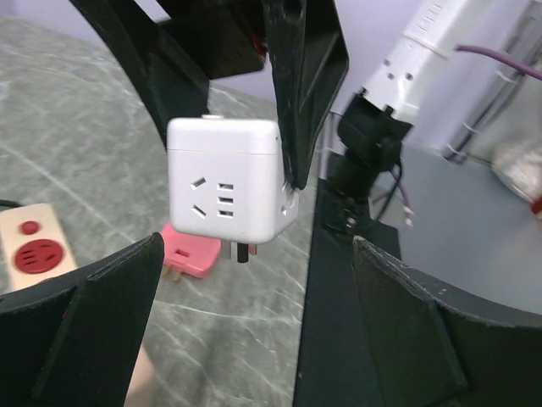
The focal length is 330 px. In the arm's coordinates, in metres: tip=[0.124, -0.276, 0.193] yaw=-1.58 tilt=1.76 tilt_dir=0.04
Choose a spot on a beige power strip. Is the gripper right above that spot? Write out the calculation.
Beige power strip: at (38, 254)
Where the gripper would land: (256, 245)
Gap right in the image ≈ -0.163 m
Gap up in the image ≈ 0.083 m (as if seen from straight overhead; perspective puts the point's pixel below the landing spot)
Image right, in the arm's axes = (cos(yaw), sin(yaw)) = (cos(-1.58), sin(-1.58)) = (-0.009, -1.000)
Image up, in the arm's axes = (-sin(yaw), cos(yaw)) = (1.000, -0.009)
Move = gap right · image right + gap up · image up = -0.163 · (-0.009, -1.000) + 0.083 · (1.000, -0.009) = (0.084, 0.162) m
Goal = tip + move = (0.124, -0.276) + (0.084, 0.162) = (0.208, -0.114) m
Distance to move = √(0.084² + 0.162²) = 0.182 m
Lined up (within 0.02 m)? 0.182 ≥ 0.02, so no
